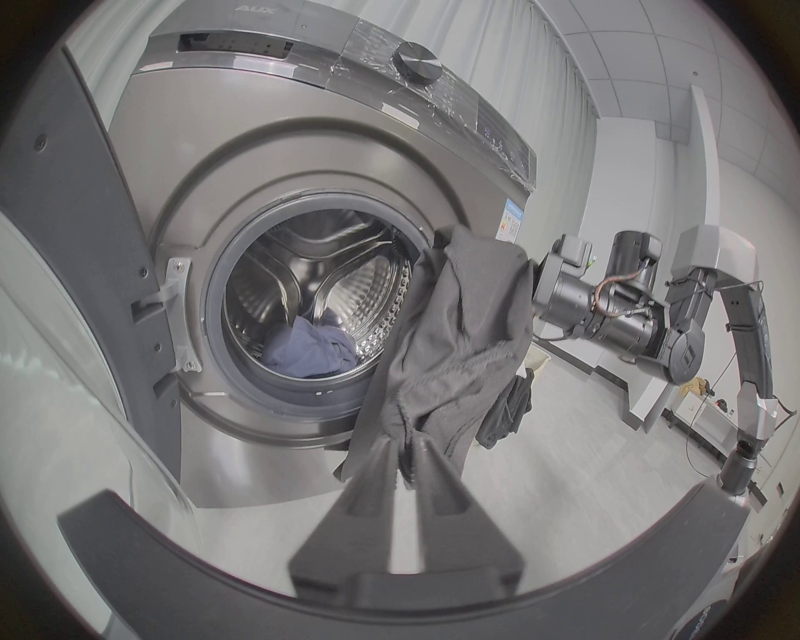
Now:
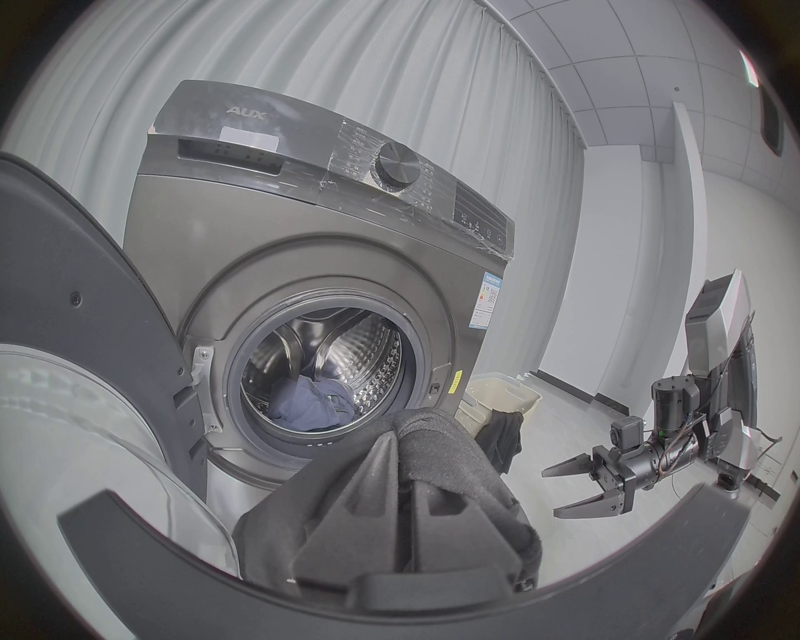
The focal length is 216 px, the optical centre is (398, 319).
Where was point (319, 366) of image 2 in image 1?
[318, 315]
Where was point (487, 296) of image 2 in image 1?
[508, 227]
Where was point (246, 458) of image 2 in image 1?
[231, 406]
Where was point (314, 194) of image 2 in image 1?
[323, 78]
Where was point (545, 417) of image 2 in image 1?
[548, 384]
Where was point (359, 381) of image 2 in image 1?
[362, 331]
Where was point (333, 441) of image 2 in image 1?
[333, 389]
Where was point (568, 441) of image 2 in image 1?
[570, 408]
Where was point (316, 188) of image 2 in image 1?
[325, 73]
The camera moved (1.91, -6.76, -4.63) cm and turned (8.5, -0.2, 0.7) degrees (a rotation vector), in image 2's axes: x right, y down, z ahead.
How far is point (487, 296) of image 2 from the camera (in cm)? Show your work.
Same point in image 1: (508, 227)
Lens distortion: too large to triangulate
Depth by eye ≈ 40.3 cm
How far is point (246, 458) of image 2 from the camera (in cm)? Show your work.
Same point in image 1: (231, 406)
Lens distortion: too large to triangulate
Depth by eye ≈ 26.2 cm
